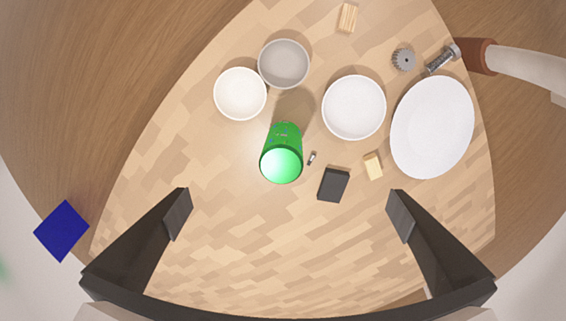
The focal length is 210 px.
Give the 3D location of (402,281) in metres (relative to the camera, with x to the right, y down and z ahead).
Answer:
(0.469, 0.472, 0.656)

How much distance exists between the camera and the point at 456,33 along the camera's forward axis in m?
0.723

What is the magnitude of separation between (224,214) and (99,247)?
82.8cm

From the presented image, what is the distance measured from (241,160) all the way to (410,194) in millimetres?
415

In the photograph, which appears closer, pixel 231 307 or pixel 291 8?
pixel 291 8

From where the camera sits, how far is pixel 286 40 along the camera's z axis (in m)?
0.308

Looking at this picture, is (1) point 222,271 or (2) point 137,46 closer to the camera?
(1) point 222,271

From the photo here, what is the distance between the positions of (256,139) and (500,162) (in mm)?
1818

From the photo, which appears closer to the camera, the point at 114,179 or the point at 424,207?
the point at 424,207

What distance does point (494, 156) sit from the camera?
1.019m

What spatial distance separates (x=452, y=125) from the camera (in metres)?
0.372

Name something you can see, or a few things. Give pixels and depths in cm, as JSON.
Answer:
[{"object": "bowl", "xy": [283, 63], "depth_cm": 34.9}, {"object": "bolt", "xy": [311, 158], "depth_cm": 42.5}, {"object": "gear", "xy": [404, 59], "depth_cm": 30.9}, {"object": "can", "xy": [282, 154], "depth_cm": 29.9}, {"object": "block", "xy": [348, 18], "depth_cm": 29.2}, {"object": "box", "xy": [332, 185], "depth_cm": 43.9}]

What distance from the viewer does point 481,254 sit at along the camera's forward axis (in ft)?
5.077

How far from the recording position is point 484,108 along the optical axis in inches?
34.80

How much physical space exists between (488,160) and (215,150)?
0.721m

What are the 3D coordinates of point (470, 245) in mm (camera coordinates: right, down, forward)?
(735, 331, 567)

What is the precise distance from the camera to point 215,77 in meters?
0.368

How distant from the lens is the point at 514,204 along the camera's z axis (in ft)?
3.987
